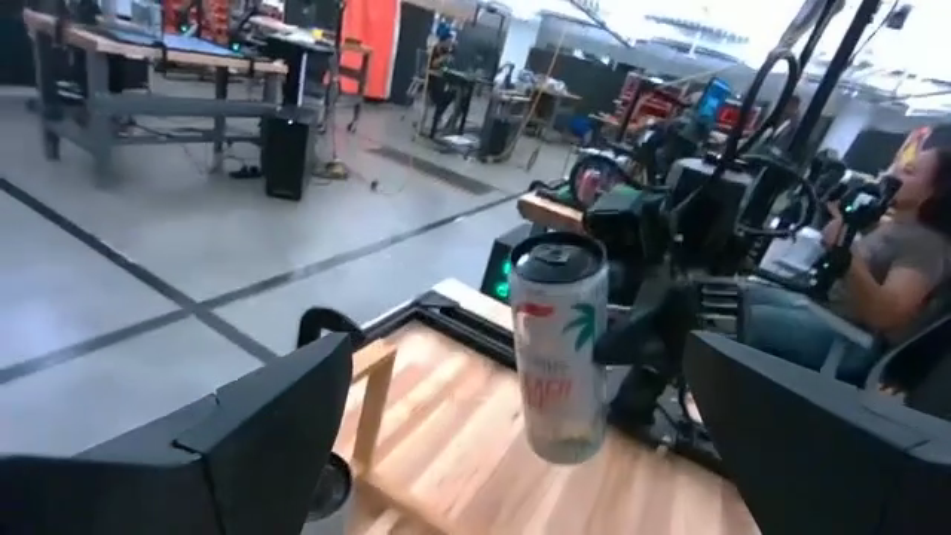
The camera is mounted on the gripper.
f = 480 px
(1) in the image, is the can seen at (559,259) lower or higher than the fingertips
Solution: higher
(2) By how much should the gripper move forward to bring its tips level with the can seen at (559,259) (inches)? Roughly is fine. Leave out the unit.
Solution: 7
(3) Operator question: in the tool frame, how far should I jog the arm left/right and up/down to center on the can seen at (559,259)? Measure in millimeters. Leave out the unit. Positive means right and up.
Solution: (36, -32)
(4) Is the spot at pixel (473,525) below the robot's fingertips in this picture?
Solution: yes
